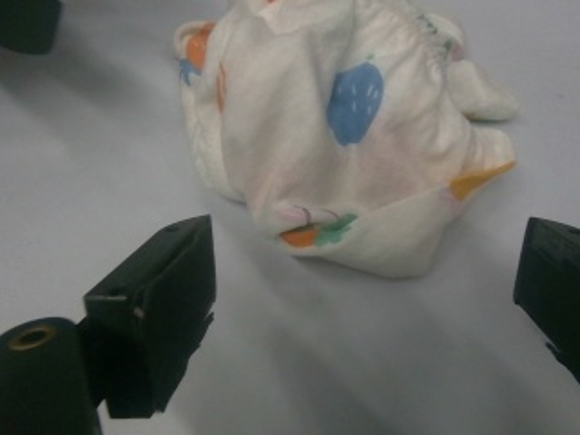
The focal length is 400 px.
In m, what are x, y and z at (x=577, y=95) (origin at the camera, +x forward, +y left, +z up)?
(0.163, -0.128, 0.055)

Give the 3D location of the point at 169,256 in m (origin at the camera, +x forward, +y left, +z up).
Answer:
(0.077, 0.022, -0.007)

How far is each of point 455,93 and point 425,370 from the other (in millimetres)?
110

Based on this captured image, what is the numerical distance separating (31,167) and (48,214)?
0.091 feet

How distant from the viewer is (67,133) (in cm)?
18.0

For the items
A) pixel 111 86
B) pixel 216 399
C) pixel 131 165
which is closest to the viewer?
pixel 216 399

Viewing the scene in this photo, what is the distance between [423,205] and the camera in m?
0.117

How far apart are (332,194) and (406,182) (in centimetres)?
2.4

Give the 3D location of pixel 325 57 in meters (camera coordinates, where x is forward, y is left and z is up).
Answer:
(0.119, -0.011, 0.049)

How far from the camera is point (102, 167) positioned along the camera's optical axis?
16.7cm

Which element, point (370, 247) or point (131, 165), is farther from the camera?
point (131, 165)

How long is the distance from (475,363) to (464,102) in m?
0.102

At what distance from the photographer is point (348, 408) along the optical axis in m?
0.111

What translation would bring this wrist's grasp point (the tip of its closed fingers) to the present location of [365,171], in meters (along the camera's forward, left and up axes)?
(0.010, -0.004, 0.021)

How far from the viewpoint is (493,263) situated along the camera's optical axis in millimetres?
127

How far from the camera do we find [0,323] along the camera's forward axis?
137mm

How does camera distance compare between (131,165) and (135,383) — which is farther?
(131,165)

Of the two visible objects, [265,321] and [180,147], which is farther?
[180,147]

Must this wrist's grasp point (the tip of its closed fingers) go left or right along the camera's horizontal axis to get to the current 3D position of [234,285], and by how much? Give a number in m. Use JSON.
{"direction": "left", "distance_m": 0.037}

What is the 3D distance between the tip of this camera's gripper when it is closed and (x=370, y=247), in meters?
0.008

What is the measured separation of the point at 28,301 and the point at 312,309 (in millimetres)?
96

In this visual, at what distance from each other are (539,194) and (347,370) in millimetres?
96

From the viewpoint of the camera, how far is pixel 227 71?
0.120m

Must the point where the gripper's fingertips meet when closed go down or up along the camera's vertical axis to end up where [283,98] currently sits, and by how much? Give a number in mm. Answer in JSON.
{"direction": "up", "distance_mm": 41}

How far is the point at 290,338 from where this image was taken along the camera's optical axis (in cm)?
12.3

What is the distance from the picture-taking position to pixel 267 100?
11.4cm

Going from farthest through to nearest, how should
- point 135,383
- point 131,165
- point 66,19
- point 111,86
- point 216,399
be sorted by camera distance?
point 66,19 > point 111,86 > point 131,165 > point 216,399 > point 135,383
